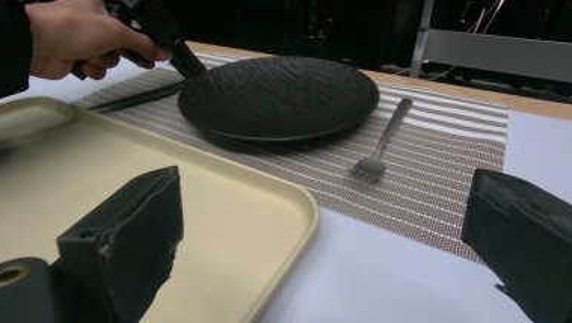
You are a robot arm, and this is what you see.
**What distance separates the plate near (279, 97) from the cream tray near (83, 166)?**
About 20.2 centimeters, straight-line.

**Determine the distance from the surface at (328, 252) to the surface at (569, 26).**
About 190.5 centimeters apart.

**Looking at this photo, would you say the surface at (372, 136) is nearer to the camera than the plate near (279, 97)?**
Yes

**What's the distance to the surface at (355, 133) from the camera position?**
Its depth is about 31.4 centimeters.

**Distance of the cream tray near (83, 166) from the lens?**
The cream tray near (83, 166) sits about 27.7 centimeters away.

